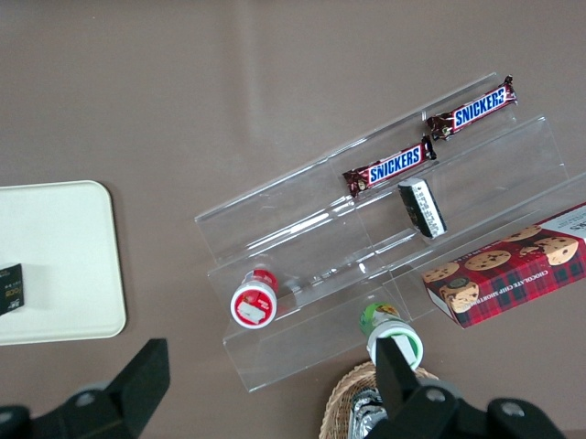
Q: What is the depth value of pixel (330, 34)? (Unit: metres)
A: 0.550
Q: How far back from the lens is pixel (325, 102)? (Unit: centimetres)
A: 55.9
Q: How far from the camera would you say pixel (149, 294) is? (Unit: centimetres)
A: 58.9
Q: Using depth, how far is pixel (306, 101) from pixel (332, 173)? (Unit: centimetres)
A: 11.7
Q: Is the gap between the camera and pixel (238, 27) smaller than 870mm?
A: Yes
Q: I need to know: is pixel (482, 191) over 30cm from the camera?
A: Yes
